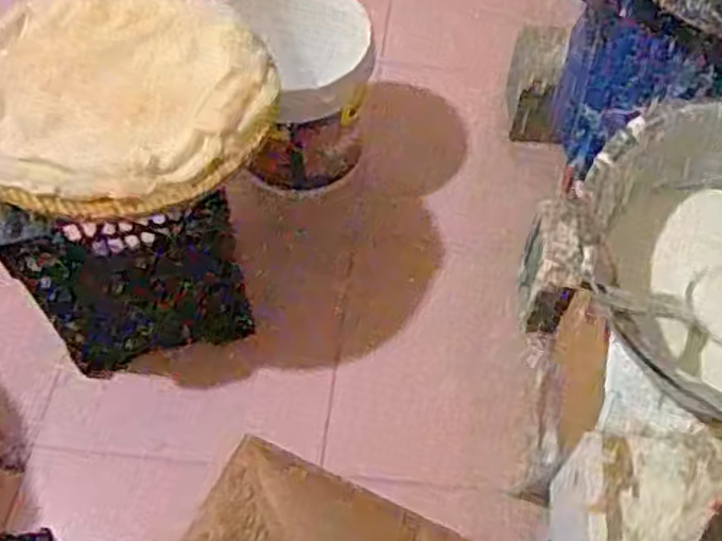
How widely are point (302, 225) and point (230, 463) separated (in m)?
0.50

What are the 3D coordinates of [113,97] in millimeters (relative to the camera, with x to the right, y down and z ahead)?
(-369, -260, 1246)

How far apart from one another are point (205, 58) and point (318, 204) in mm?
521

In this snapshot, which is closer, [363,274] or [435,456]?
[435,456]

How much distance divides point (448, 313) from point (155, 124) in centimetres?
69.7

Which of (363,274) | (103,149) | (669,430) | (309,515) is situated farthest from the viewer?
(363,274)

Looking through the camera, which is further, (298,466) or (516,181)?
(516,181)

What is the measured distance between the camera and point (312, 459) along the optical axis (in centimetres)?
146.3

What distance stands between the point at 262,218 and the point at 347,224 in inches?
6.90

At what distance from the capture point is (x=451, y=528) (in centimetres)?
136.5

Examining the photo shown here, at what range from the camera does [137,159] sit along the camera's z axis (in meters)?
1.17

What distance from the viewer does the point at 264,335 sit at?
5.239ft

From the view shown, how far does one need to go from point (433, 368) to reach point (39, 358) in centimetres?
72.5

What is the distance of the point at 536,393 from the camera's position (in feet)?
4.93

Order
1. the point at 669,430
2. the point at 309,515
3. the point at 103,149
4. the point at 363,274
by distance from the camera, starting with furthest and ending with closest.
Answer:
the point at 363,274 → the point at 309,515 → the point at 103,149 → the point at 669,430

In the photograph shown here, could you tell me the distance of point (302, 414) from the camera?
4.966 feet

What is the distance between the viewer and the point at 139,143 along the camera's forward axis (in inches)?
46.98

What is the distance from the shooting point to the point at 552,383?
1.51 meters

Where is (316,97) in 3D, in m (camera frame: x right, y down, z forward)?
(-0.080, -0.319, 1.501)

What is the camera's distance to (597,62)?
1246 mm

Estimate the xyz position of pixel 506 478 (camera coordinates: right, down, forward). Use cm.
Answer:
(24.9, 35.5, 140.6)

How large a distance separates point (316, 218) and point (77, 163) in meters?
0.64

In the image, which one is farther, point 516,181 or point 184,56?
point 516,181
